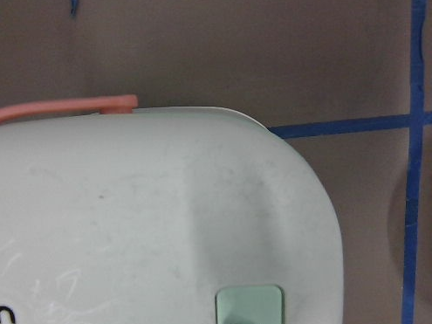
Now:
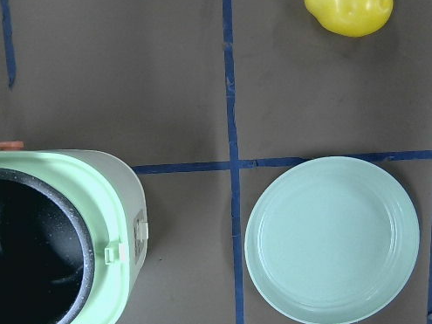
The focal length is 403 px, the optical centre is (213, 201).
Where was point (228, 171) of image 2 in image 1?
[405, 130]
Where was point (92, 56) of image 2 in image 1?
out of view
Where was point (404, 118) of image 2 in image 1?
out of view
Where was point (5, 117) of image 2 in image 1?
[69, 61]
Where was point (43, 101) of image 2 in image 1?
[124, 33]
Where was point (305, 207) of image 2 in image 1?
out of view
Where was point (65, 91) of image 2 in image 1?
[157, 14]
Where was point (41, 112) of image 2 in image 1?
[122, 50]
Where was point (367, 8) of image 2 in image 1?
out of view
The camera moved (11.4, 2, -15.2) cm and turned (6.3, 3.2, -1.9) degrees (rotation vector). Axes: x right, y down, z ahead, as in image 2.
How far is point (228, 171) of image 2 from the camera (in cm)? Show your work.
Same point in image 1: (405, 130)
Lens distortion: small
With the camera's turn undone = (405, 130) rotated by (-6.3, -3.2, 1.9) degrees = (377, 182)
Disparity in x = 377 − 228 = 149 px
Pixels from centre = 377 − 213 = 164 px
Depth = (focal length × move right − pixels from centre × move ahead) ÷ disparity = (403 × 11.4 − 164 × (-15.2)) ÷ 149 = (4594.2 − (-2492.8)) ÷ 149 = 7087 ÷ 149 = 47.6 cm
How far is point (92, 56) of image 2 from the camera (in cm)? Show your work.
Same point in image 1: out of view, so can't triangulate
Depth by eye ≈ 45.2 cm
